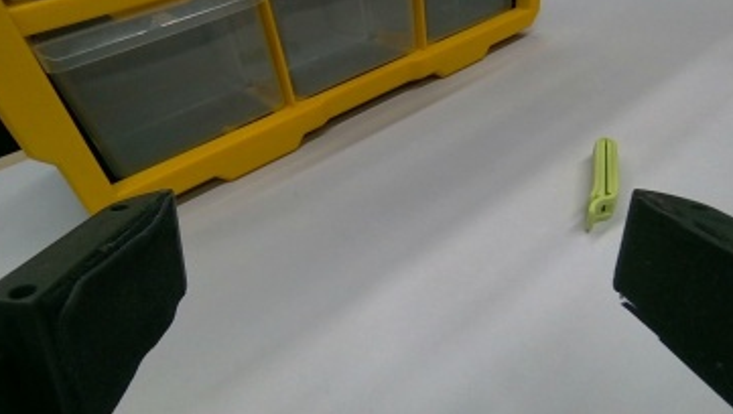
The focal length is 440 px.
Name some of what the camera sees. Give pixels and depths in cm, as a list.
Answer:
- yellow drawer organizer (244,145): 27.2 cm

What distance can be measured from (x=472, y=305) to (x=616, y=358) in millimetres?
52

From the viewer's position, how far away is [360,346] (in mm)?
167

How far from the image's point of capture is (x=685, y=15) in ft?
1.31

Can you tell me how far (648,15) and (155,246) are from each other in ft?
1.61

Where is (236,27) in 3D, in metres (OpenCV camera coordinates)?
(-0.075, -0.104, 0.253)

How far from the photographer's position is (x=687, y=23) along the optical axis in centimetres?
38.2

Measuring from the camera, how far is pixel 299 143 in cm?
29.8

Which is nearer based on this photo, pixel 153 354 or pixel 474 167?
pixel 153 354

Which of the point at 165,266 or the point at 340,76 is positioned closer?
the point at 165,266

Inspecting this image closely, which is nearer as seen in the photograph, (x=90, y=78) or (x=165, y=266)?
(x=165, y=266)

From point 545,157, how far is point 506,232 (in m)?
0.07

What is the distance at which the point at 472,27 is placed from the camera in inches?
14.62

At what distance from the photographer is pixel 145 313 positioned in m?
0.08

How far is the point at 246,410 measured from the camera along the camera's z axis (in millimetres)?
153

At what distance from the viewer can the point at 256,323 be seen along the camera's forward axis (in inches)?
7.21

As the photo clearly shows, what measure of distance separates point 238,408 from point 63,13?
19.0 cm

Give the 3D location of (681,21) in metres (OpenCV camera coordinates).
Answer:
(0.281, -0.166, 0.387)
